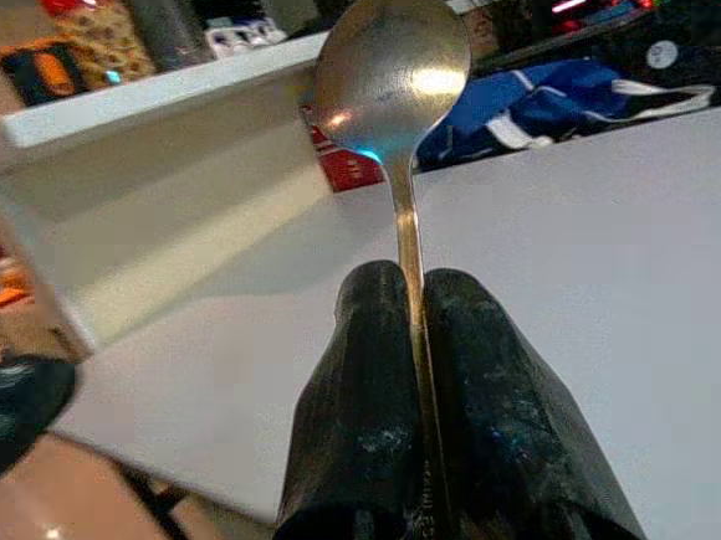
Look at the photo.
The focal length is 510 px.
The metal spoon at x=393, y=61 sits 12.3 cm from the camera.
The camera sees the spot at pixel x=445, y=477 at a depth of 6.7 cm.
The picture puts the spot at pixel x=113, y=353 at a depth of 67.9 cm.
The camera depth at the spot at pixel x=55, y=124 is 48.3 cm.
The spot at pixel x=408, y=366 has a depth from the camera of 6.7 cm.
